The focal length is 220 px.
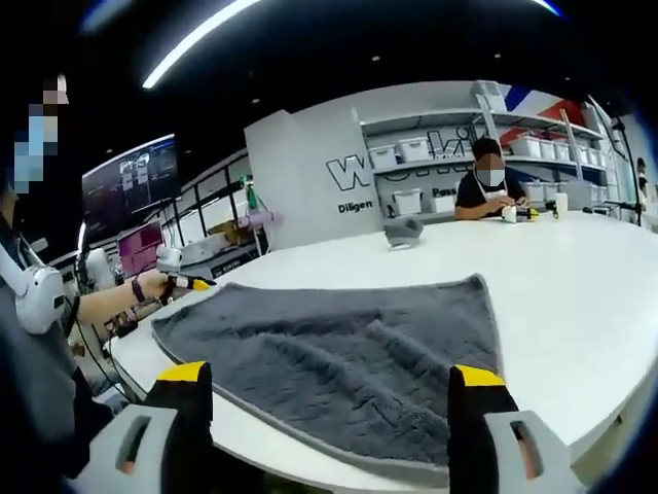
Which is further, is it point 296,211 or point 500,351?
point 296,211

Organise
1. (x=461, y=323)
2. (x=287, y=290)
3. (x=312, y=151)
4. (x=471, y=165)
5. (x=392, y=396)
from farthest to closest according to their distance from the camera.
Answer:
(x=312, y=151), (x=471, y=165), (x=287, y=290), (x=461, y=323), (x=392, y=396)

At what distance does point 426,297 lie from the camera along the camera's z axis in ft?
1.034

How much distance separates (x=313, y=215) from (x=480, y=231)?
2.480m

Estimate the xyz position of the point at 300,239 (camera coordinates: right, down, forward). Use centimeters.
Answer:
(-42.1, -35.9, 300.6)

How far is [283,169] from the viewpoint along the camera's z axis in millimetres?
2753

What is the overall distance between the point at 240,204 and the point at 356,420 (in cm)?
410.9

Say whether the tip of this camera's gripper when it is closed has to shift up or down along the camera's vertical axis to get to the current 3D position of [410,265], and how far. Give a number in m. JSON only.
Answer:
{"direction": "up", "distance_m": 0.055}

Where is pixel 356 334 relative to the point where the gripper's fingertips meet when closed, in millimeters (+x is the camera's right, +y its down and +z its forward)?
(23, 39, 155)

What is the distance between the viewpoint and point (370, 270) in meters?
0.573

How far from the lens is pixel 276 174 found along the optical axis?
278.9cm

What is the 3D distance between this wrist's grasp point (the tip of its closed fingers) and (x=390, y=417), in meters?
0.085

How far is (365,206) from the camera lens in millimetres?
2770

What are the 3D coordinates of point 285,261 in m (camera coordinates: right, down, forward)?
(-0.206, -0.014, 0.968)

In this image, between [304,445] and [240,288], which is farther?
[240,288]

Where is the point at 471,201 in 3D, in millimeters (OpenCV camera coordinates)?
(798, -363, 1011)

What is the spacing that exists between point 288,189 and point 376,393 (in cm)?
296.1

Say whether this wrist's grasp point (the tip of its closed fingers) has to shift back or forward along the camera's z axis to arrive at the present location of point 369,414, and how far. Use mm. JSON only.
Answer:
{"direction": "forward", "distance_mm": 28}

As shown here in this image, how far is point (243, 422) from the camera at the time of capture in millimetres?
167

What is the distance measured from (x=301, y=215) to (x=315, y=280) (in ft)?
8.018

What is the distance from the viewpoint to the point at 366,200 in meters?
2.740

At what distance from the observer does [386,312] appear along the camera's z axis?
302mm

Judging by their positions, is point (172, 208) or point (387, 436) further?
point (172, 208)

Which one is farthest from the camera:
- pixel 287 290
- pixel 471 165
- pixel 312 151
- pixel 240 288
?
pixel 312 151

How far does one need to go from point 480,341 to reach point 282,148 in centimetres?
312.1

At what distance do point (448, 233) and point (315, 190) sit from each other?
236.1 cm

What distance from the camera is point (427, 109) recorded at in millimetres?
2111
